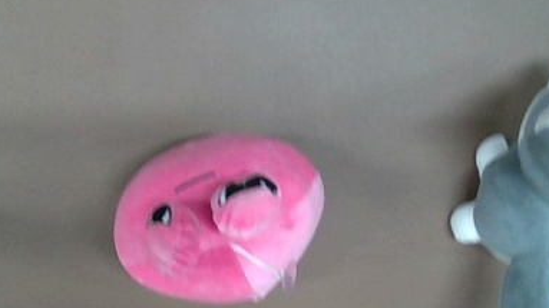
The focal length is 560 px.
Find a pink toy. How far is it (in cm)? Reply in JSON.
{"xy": [218, 217], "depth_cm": 38.6}
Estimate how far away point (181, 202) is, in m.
0.421
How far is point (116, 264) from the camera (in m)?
0.582
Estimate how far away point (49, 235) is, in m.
0.573
